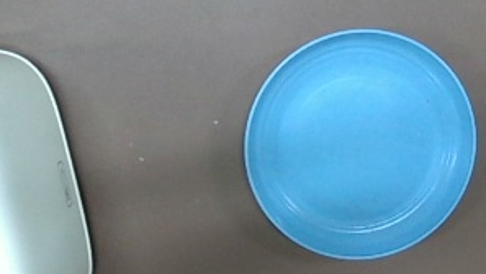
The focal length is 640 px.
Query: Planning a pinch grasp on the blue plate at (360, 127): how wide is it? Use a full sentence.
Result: The true width of the blue plate at (360, 127) is 198mm.
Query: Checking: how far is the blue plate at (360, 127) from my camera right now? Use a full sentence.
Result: The picture puts the blue plate at (360, 127) at a depth of 554mm.
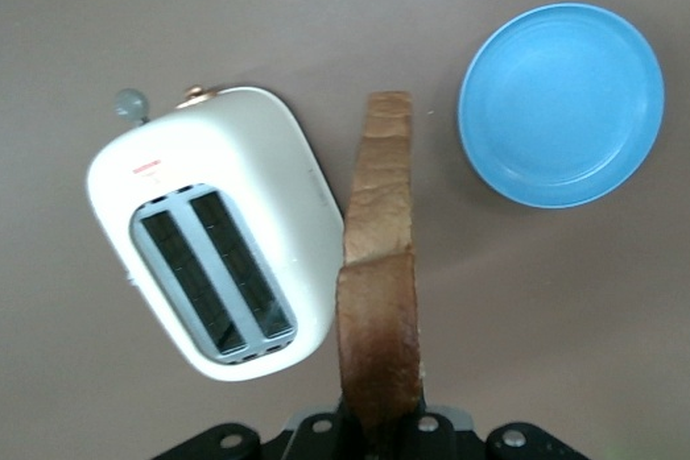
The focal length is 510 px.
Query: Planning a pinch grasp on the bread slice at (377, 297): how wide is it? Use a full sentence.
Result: The true width of the bread slice at (377, 297) is 17mm.
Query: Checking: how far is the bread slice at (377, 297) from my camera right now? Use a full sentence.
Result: The picture puts the bread slice at (377, 297) at a depth of 126mm.
